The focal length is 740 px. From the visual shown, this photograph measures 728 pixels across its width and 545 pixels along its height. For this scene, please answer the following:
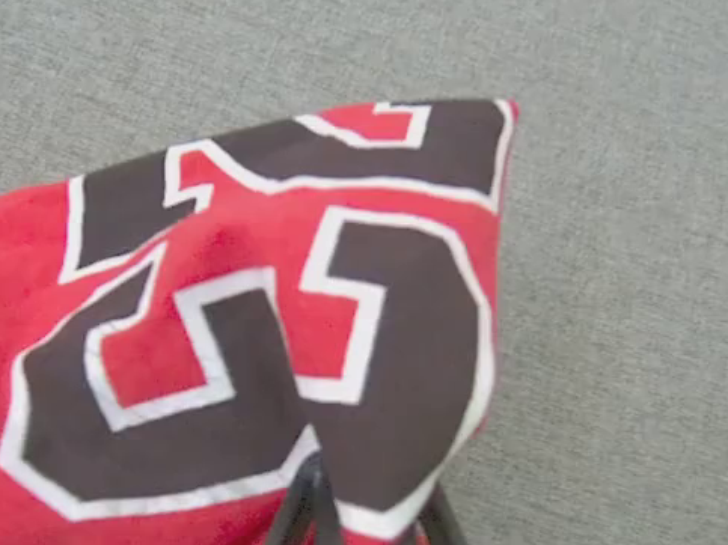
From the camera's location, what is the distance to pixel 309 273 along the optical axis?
101mm

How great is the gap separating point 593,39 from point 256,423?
0.208 meters

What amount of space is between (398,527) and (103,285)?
0.224 feet

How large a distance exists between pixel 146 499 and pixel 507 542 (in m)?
0.114

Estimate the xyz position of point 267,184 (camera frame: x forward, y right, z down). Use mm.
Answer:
(119, -15, -13)

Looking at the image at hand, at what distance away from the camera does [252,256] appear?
10.5 centimetres

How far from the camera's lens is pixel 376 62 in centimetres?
24.4

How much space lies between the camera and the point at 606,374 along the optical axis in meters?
0.208

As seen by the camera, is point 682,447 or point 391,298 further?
point 682,447

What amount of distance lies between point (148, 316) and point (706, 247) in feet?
0.605

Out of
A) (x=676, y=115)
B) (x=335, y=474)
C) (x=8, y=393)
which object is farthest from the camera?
(x=676, y=115)

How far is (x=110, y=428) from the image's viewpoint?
106 millimetres

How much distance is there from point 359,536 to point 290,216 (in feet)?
0.151

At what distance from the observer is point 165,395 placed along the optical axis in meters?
0.106

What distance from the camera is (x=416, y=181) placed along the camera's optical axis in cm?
11.1

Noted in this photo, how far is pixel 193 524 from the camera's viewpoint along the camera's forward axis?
0.103m

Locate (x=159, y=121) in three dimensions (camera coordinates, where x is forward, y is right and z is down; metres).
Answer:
(0.224, -0.060, -0.043)

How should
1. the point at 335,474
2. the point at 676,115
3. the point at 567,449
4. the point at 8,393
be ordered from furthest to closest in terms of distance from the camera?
the point at 676,115 > the point at 567,449 > the point at 8,393 > the point at 335,474

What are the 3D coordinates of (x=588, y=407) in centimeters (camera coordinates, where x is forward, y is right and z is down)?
(20.3, 6.2, 3.8)

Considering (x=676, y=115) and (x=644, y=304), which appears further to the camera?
(x=676, y=115)

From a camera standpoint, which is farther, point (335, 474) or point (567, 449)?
point (567, 449)

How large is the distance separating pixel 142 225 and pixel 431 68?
137 millimetres

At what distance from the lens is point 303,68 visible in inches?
9.40
